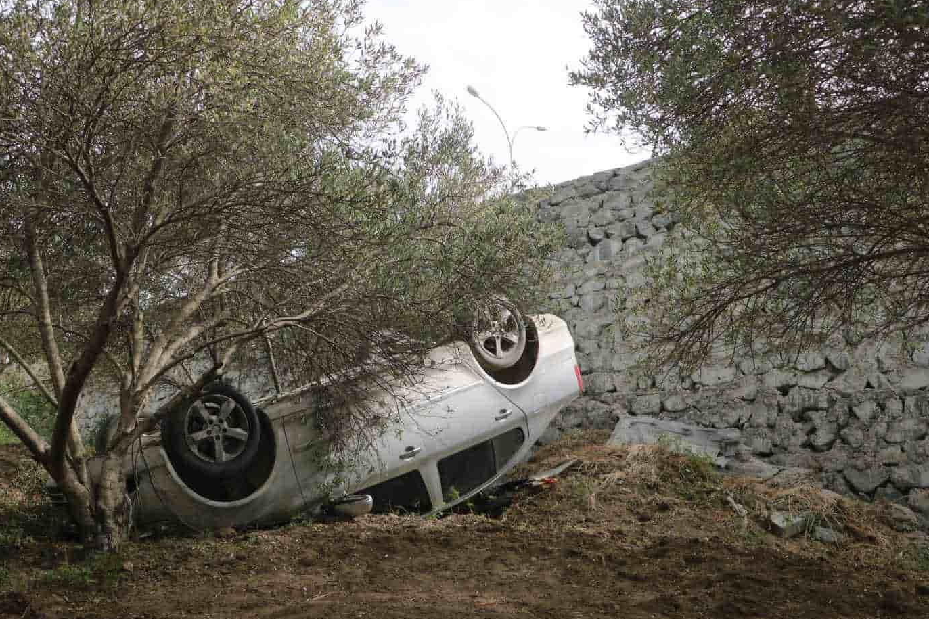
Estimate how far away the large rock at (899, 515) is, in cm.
939.1
